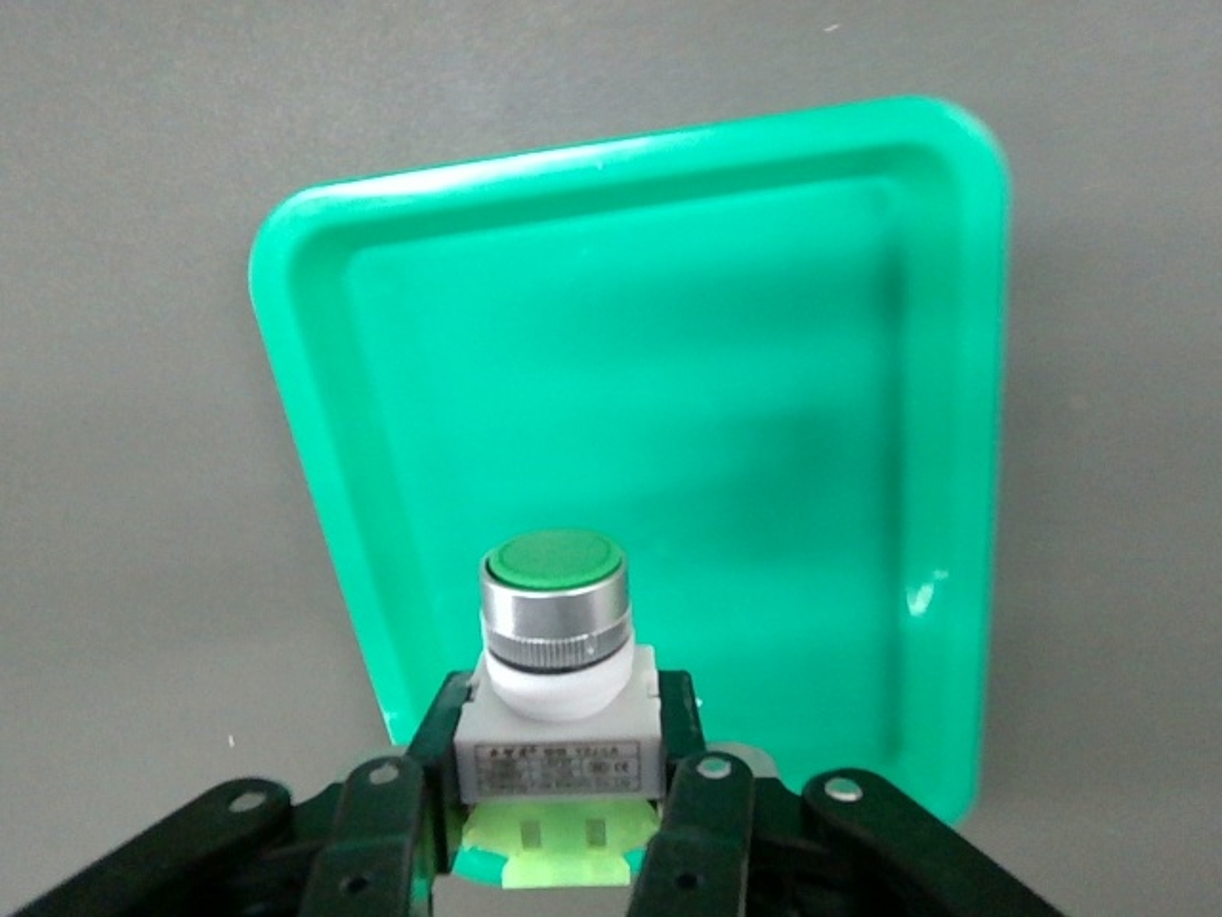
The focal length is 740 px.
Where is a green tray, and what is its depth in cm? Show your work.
Pixel: (711, 344)
Edges: (294, 434), (994, 461)
Span in the image = sqrt((994 - 294)^2 + (461 - 434)^2) = 701 px
Real span ≈ 26.6 cm
Distance = focal length * real span / span in the image = 740 * 26.6 / 701 = 28.1 cm
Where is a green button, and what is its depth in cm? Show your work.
Pixel: (558, 558)
Edges: (489, 559), (621, 559)
Span in the image = 621 - 489 = 132 px
Real span ≈ 2.6 cm
Distance = focal length * real span / span in the image = 740 * 2.6 / 132 = 14.6 cm
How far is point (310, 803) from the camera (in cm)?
11.7
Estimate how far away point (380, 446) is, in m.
0.307
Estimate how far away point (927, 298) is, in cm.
27.4
